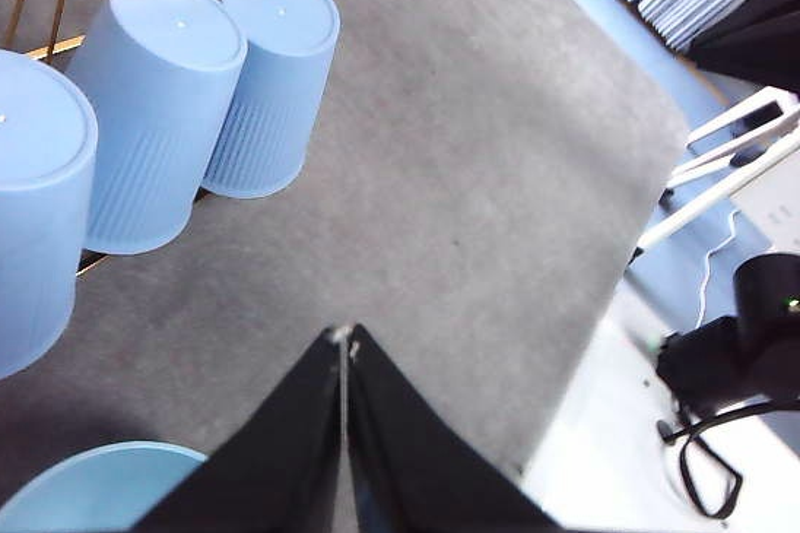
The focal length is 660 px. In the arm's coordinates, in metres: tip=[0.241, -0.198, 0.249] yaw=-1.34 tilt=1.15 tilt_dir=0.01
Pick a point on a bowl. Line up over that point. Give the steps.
Bowl: pixel (100, 487)
Spot straight below the gripper: below the image
Offset right in the image ≈ -0.016 m
Offset up in the image ≈ 0.028 m
Image right, in the arm's axes = (cos(yaw), sin(yaw)) = (cos(-1.34), sin(-1.34)) = (0.229, -0.973)
Image up, in the arm's axes = (-sin(yaw), cos(yaw)) = (0.973, 0.229)
Move = offset right · image right + offset up · image up = -0.016 · (0.229, -0.973) + 0.028 · (0.973, 0.229) = (0.024, 0.022) m
New position = tip + move = (0.241, -0.198) + (0.024, 0.022) = (0.265, -0.176) m
Distance to move = √(0.024² + 0.022²) = 0.033 m
Lined up before moving (within 0.02 m)? 0.033 ≥ 0.02, so no
